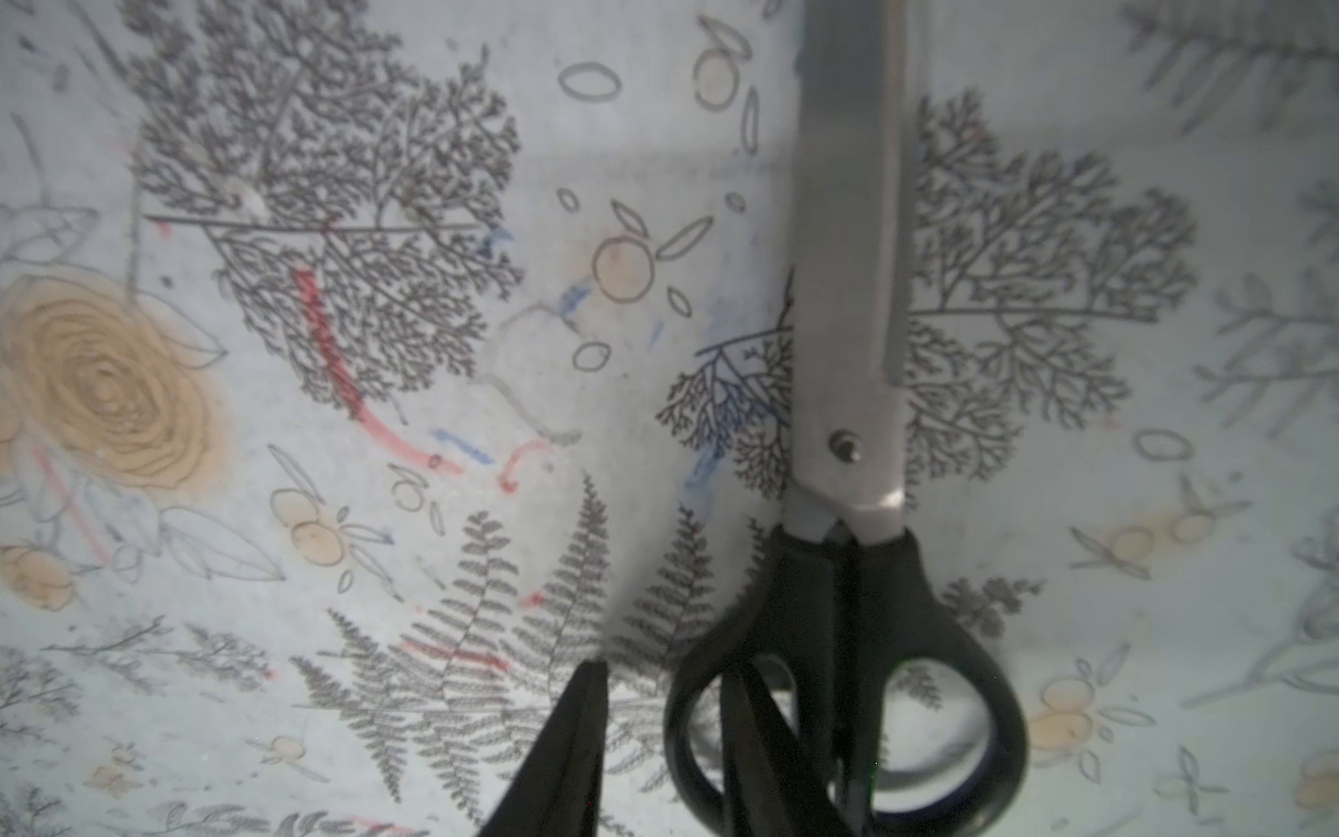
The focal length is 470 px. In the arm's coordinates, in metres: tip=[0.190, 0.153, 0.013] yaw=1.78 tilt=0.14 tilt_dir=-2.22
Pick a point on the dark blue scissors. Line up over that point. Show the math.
Dark blue scissors: pixel (839, 612)
Where the gripper would land: (666, 677)
Offset right in the picture ≈ 0.029 m
Offset up in the picture ≈ 0.025 m
Picture right, in the arm's axes = (cos(yaw), sin(yaw)) = (cos(1.78), sin(1.78)) = (-0.208, 0.978)
Picture up, in the arm's axes = (-sin(yaw), cos(yaw)) = (-0.978, -0.208)
Move = offset right * picture right + offset up * picture up = 0.029 * (-0.208, 0.978) + 0.025 * (-0.978, -0.208) = (-0.030, 0.023) m
New position = tip + move = (0.190, 0.153) + (-0.030, 0.023) = (0.160, 0.176) m
Length of the move = sqrt((-0.030)^2 + 0.023^2) = 0.038 m
Lined up before the move (within 0.02 m)? 0.038 >= 0.02, so no
